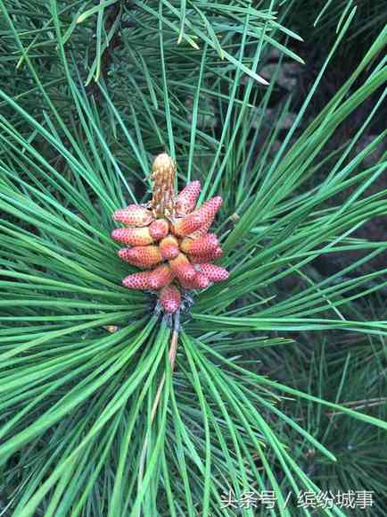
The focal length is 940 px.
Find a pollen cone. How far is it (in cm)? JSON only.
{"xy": [198, 218], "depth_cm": 24.8}
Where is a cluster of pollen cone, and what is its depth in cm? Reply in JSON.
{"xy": [170, 239], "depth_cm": 25.2}
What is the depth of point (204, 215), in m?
0.250
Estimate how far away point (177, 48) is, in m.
0.326
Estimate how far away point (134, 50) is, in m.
0.313
